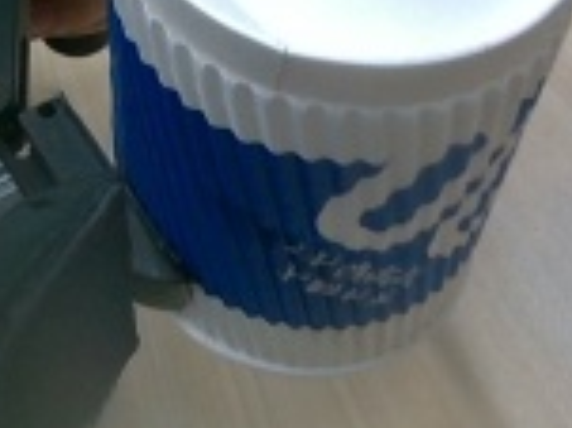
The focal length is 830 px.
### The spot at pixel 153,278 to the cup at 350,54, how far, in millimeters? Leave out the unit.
63

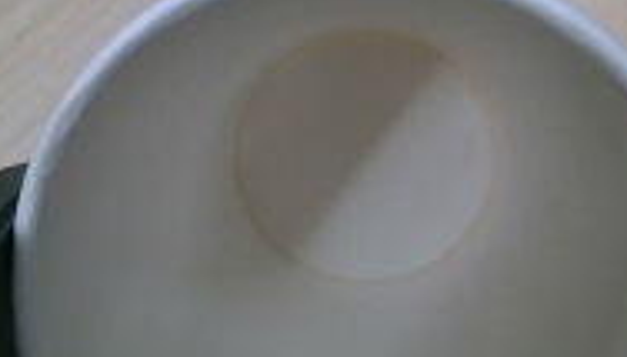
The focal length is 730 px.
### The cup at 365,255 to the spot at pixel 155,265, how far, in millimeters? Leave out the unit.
43

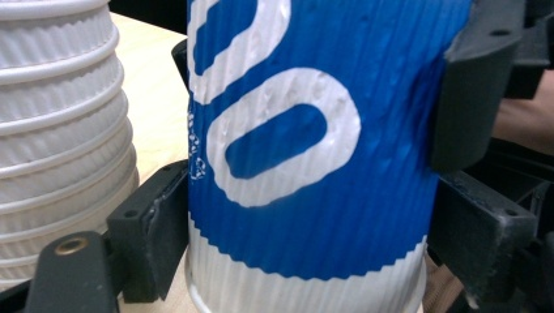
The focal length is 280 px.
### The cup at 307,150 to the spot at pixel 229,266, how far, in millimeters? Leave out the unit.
37

